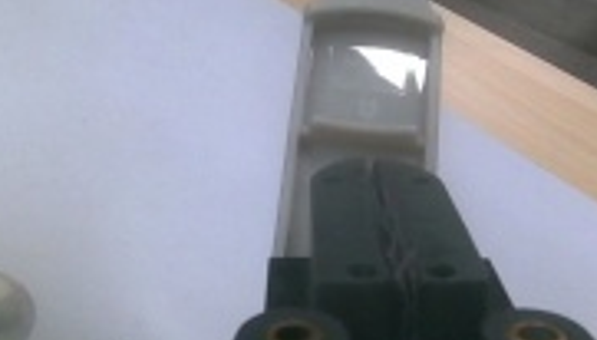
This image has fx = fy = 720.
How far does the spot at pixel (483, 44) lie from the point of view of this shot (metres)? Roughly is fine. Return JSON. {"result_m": 0.41}
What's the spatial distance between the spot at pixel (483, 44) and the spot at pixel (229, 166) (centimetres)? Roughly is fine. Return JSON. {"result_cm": 19}
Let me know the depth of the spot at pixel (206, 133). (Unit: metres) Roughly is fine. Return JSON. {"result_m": 0.32}
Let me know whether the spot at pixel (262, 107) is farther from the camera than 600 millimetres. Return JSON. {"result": false}
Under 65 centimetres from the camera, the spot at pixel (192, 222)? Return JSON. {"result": true}
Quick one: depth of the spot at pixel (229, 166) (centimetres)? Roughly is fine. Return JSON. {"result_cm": 30}
